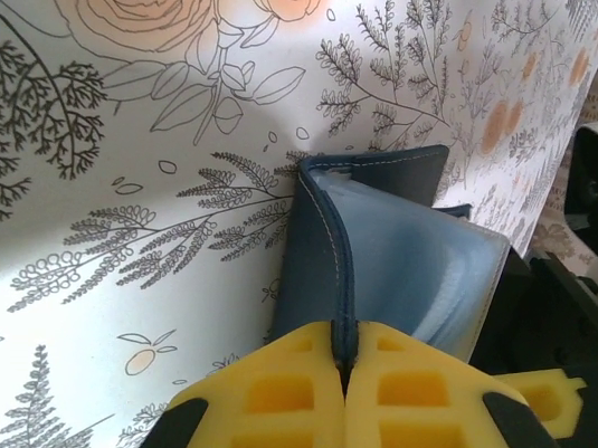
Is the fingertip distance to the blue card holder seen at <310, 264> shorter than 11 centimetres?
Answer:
Yes
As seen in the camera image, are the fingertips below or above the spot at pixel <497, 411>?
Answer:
Above
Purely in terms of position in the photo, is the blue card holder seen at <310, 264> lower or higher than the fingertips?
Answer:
Higher
